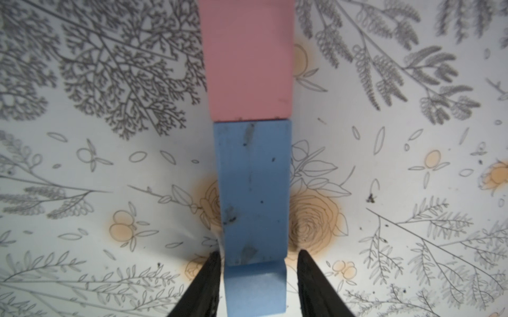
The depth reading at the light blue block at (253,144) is 6.5 centimeters.
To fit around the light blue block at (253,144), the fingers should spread 2.7 centimeters.
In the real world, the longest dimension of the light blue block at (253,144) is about 5.9 centimeters.
